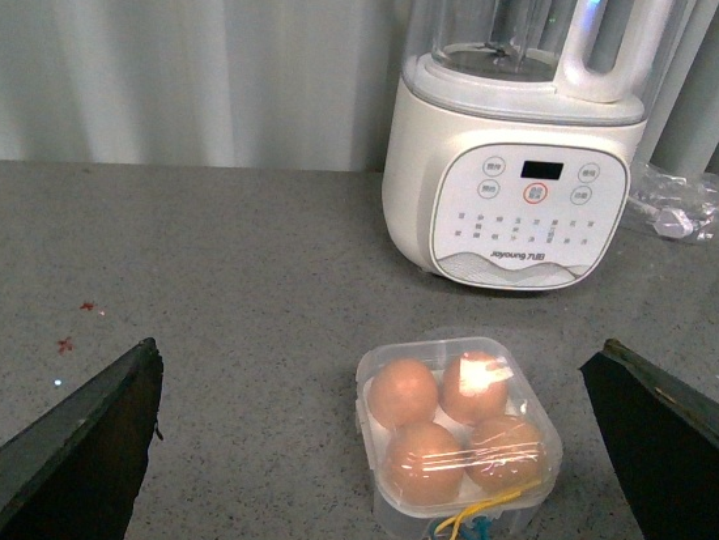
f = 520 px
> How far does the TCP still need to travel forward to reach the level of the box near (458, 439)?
approximately 12 centimeters
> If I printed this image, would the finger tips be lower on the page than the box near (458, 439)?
no
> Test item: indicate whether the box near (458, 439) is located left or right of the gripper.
right
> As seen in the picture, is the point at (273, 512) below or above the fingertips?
below
